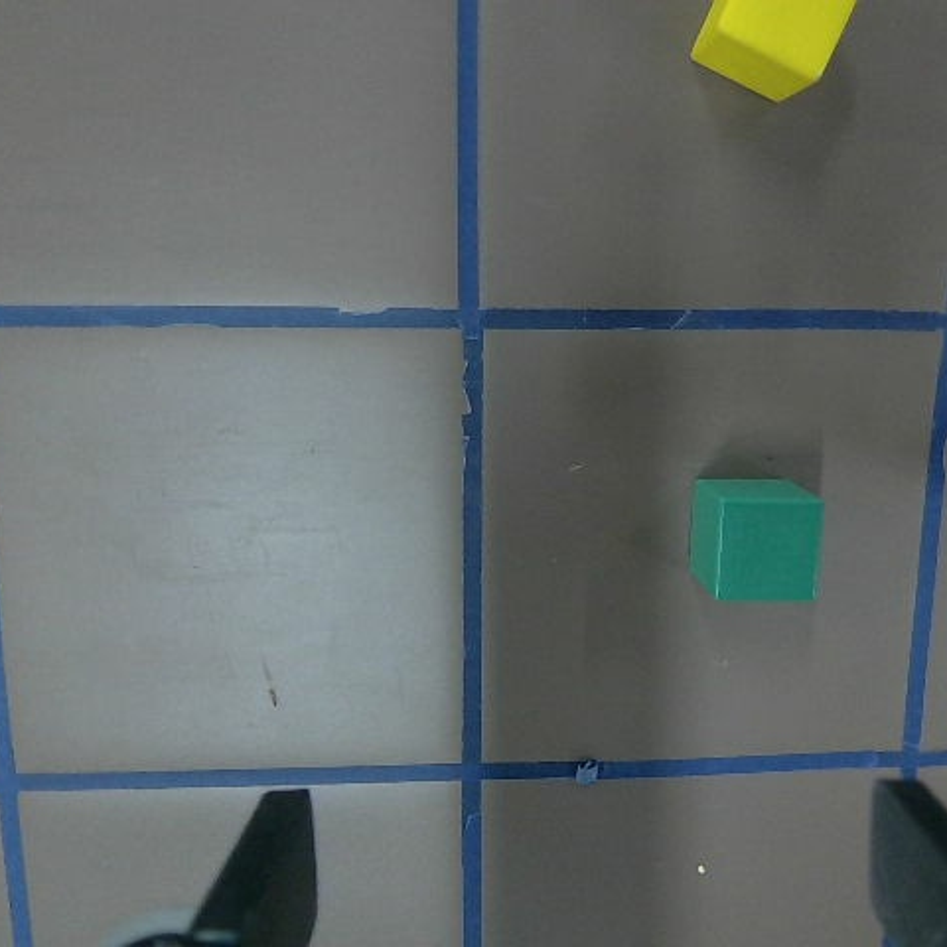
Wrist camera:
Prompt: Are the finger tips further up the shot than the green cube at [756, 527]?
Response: no

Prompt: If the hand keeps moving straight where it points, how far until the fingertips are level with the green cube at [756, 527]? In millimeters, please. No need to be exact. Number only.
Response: 259

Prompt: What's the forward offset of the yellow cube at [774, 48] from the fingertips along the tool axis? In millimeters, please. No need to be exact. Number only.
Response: 245

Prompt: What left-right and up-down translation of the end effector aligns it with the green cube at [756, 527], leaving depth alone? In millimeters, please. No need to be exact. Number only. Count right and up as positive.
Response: (96, 5)

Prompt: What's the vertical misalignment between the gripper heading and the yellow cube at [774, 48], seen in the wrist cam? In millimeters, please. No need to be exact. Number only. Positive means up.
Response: 209

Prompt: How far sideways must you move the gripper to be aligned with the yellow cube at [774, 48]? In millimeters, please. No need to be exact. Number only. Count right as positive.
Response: 93

